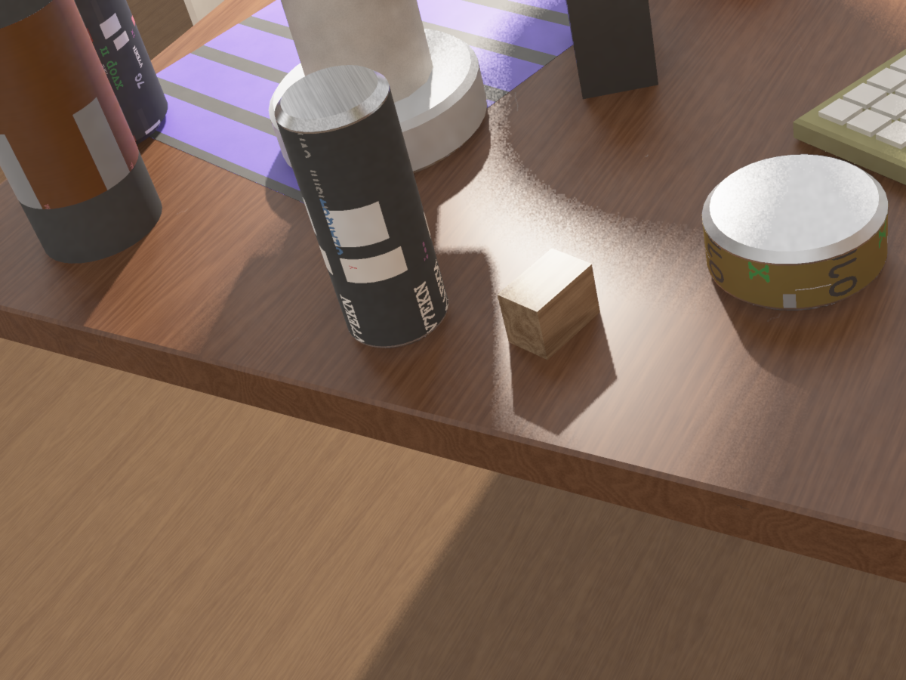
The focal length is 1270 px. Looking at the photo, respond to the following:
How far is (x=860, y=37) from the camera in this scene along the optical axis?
76.1 centimetres

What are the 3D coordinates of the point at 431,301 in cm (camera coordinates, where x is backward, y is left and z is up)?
(-62.2, 1.1, 1.9)

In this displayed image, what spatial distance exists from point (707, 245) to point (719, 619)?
79.3 cm

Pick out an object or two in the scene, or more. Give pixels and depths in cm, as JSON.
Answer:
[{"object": "can", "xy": [363, 203], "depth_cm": 57.2}]

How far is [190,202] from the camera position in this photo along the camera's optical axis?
77.9 cm

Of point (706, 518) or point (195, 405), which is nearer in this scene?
point (706, 518)

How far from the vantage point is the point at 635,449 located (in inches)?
21.53

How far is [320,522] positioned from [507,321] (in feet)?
3.181

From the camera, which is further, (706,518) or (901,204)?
(901,204)

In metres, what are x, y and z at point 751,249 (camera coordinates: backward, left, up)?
(-0.578, -0.136, 0.041)

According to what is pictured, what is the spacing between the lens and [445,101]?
0.737 metres

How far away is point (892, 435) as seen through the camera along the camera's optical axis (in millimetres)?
522

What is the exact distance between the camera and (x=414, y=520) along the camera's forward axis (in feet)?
4.924

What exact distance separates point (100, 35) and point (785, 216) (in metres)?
0.449

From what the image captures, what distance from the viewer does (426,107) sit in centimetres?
73.5

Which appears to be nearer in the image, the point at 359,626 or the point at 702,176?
the point at 702,176

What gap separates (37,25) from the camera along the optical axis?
0.666 m

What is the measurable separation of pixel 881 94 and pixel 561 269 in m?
0.218
